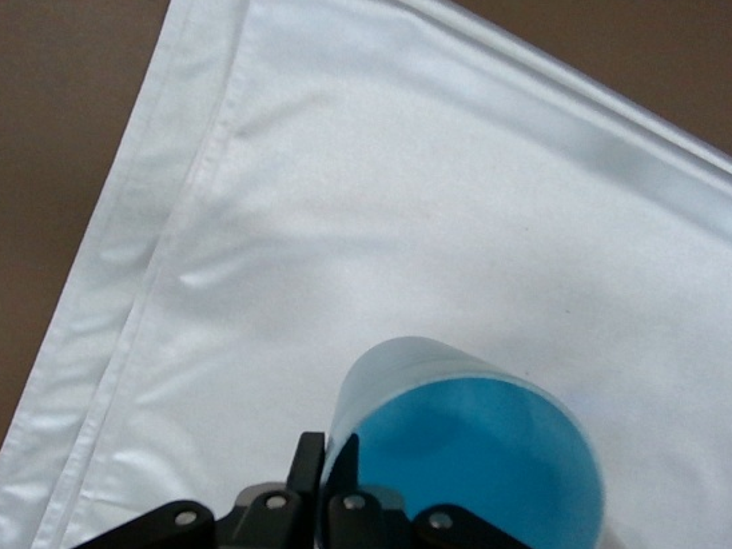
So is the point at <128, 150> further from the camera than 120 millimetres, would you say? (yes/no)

Yes.

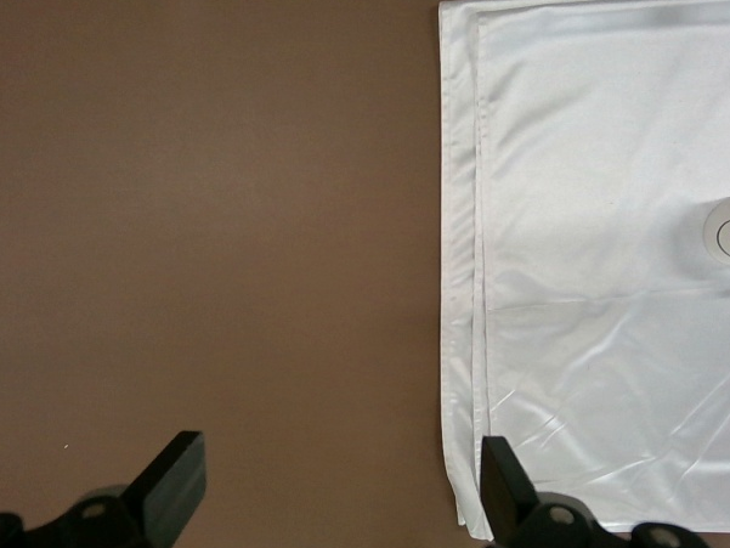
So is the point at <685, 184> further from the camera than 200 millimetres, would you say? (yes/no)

Yes.

